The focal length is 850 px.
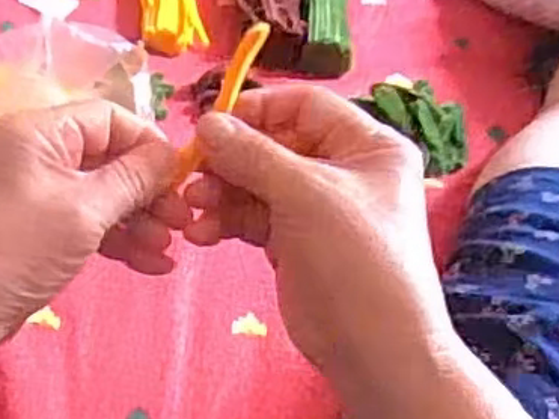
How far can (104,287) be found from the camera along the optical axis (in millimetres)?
679

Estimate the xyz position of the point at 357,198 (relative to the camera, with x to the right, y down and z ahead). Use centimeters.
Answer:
(2.6, -0.4, 32.1)

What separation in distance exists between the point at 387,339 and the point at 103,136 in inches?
5.28

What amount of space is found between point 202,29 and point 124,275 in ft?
1.03

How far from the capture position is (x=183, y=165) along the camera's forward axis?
35.3 cm

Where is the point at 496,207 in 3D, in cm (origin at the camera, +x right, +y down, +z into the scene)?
(15.4, 0.0, 69.7)

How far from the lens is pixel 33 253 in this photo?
298 millimetres

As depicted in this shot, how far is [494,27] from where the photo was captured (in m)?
0.98

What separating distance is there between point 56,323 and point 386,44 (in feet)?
1.62

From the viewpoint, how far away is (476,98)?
0.90m

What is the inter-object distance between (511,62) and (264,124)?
63.8 centimetres

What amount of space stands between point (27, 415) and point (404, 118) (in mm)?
431

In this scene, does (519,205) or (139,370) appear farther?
(519,205)

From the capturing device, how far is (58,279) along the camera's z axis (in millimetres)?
305

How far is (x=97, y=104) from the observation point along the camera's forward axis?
342 mm

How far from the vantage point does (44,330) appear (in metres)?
0.63

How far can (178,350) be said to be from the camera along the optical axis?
64.6 cm

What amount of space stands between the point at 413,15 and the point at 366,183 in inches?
27.59

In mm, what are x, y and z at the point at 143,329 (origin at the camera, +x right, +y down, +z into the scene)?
(-104, 93, 652)
